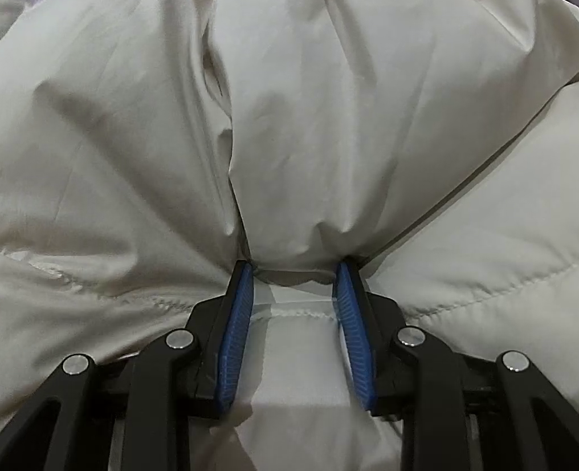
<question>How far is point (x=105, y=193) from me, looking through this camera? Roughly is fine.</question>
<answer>About 0.10 meters.</answer>
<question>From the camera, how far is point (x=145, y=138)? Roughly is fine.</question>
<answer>About 0.10 meters.</answer>
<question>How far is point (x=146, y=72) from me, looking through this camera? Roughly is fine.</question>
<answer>About 0.10 meters.</answer>
